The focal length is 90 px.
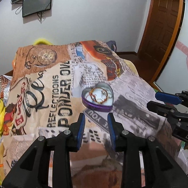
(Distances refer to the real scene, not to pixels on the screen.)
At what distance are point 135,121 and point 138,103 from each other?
0.073 m

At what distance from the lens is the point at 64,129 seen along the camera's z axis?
0.617ft

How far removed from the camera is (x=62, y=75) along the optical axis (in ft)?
1.046

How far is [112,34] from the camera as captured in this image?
1.365 metres

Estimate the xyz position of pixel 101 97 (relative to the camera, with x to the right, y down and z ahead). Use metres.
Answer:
(0.024, 0.011, 0.277)

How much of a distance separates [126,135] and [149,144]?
2.5cm

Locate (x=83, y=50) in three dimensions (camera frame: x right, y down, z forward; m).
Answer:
(-0.084, -0.330, 0.622)

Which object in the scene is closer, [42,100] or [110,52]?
[42,100]

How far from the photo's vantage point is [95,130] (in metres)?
0.220

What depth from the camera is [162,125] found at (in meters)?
0.207

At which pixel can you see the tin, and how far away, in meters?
(98,98), 0.274 meters

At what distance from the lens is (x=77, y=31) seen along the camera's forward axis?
1.098m

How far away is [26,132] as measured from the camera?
7.08 inches

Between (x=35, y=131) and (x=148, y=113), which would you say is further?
(x=148, y=113)

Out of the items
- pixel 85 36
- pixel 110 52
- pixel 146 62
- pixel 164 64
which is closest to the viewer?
pixel 110 52

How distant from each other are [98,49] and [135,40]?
5.626ft

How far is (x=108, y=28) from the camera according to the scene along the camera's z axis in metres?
1.239

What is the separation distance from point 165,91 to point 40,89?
1.424 metres
